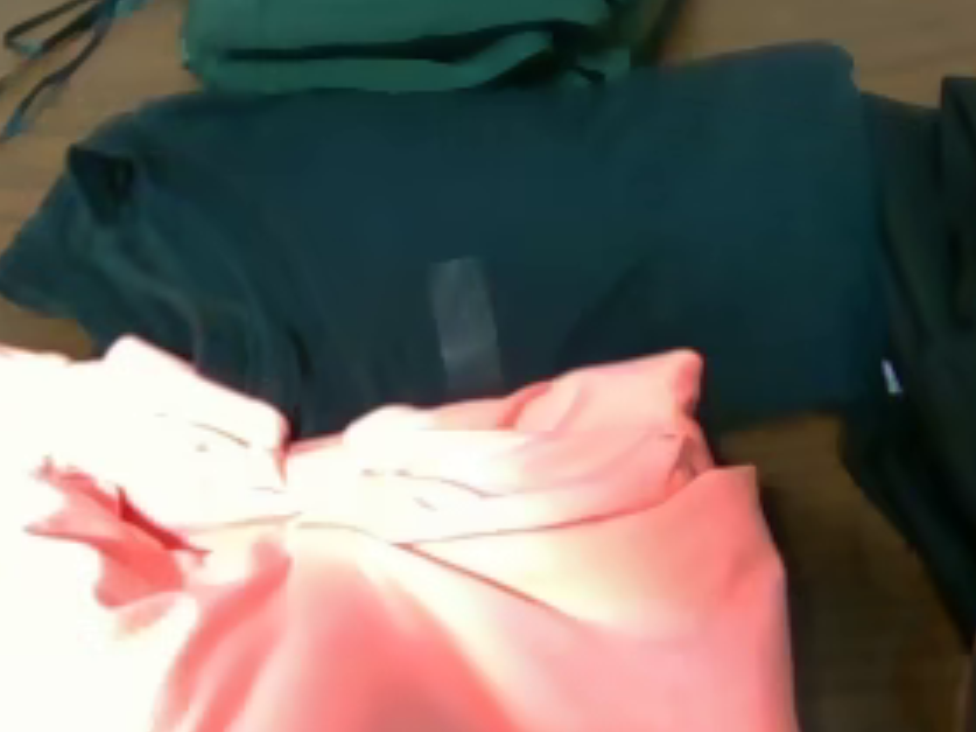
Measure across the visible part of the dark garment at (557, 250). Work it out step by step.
Actual size ~ 21.3 cm
Edge pixels: (9, 295), (871, 225)
Size in the image = sqrt((871 - 9)**2 + (295 - 225)**2) = 865 px
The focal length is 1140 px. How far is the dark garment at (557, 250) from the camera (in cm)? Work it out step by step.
Depth = focal length * actual size / size in the image = 1140 * 21.3 / 865 = 28.1 cm
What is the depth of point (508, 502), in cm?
21.7
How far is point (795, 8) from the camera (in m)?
0.373
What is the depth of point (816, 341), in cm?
23.8
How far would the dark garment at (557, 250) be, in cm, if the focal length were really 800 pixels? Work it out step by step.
Depth = focal length * actual size / size in the image = 800 * 21.3 / 865 = 19.7 cm
